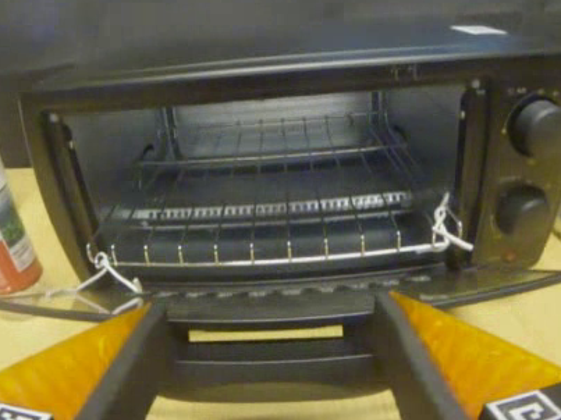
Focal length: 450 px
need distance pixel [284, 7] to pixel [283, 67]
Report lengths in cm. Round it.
It comes to 39 cm.

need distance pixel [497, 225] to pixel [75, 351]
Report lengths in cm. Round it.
It comes to 27 cm.

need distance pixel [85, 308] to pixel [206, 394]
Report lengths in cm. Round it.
It comes to 24 cm.

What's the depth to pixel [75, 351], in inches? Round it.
Around 5 in.

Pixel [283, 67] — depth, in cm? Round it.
Looks like 23 cm.

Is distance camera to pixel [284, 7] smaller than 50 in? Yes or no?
Yes

